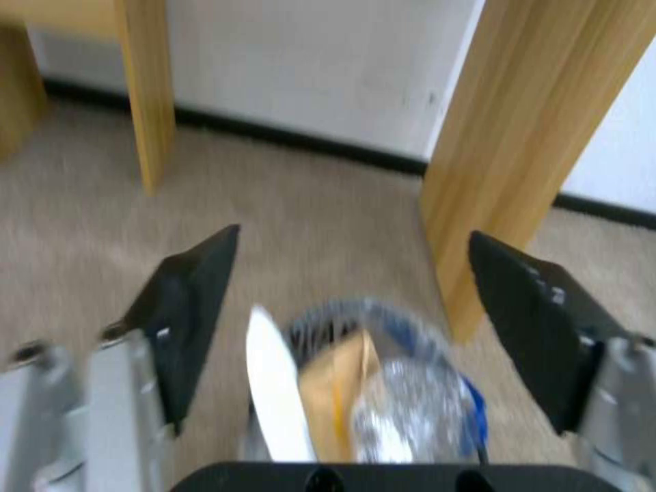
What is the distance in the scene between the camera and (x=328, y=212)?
0.86 metres

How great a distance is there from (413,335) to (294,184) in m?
0.59

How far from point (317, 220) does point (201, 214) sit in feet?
0.90

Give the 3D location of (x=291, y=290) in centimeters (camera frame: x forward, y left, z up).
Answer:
(69.7, 7.4, -7.5)

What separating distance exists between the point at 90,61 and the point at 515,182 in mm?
1009

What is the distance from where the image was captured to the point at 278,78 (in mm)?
872

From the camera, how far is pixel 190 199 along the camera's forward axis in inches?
31.15

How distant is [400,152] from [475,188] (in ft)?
1.10

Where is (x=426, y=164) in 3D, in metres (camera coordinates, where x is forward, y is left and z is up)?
(1.004, -0.301, 0.177)

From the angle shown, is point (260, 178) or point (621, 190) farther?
point (621, 190)

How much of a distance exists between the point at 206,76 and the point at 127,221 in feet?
1.14

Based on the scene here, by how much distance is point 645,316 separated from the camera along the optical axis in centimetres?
87.6

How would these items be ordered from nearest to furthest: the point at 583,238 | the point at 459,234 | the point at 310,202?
the point at 459,234
the point at 310,202
the point at 583,238

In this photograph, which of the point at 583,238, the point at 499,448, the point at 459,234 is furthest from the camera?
the point at 583,238

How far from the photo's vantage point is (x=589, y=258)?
981 mm

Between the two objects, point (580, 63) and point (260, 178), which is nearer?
point (580, 63)

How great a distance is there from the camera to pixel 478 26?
0.72 metres

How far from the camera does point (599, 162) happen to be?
1.01m

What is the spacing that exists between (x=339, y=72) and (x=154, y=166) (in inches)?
19.03

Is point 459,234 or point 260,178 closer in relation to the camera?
point 459,234

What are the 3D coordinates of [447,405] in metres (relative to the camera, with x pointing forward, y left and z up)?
(0.297, -0.108, -0.110)

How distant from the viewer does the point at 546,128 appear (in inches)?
19.87

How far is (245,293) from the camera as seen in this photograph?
2.195ft
